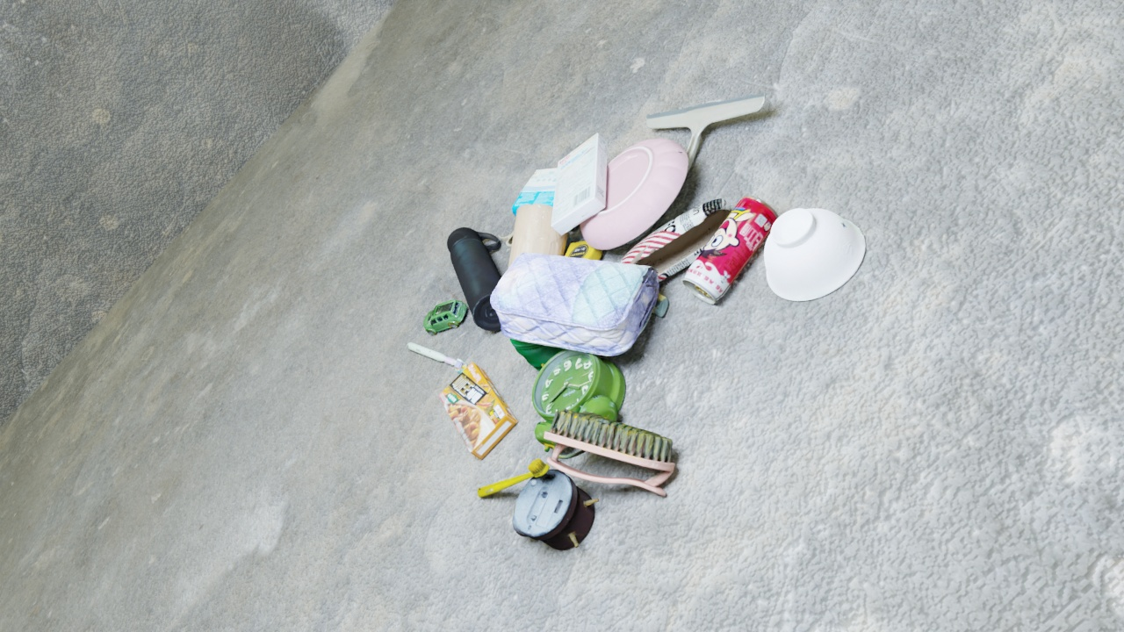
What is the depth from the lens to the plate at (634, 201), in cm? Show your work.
Edge pixels: (661, 138), (609, 250)
True size across the line of sight ≈ 17.6 cm
Size in pixels = √((661 - 609)² + (250 - 138)²) = 123 px
Focal length ≈ 810 px
Depth = focal length × true size / size in pixels = 810 × 17.6 / 123 = 115.9 cm
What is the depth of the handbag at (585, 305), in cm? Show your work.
Edge pixels: (490, 295), (652, 313)
True size across the line of sight ≈ 20.8 cm
Size in pixels = √((652 - 490)² + (313 - 295)²) = 163 px
Depth = focal length × true size / size in pixels = 810 × 20.8 / 163 = 103.4 cm
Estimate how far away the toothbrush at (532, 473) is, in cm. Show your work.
Edge pixels: (479, 497), (546, 463)
True size across the line of sight ≈ 9.1 cm
Size in pixels = √((546 - 479)² + (497 - 463)²) = 75 px
Depth = focal length × true size / size in pixels = 810 × 9.1 / 75 = 98.3 cm
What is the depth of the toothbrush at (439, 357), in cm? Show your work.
Edge pixels: (406, 344), (464, 366)
True size across the line of sight ≈ 9.9 cm
Size in pixels = √((464 - 406)² + (366 - 344)²) = 62 px
Depth = focal length × true size / size in pixels = 810 × 9.9 / 62 = 129.3 cm
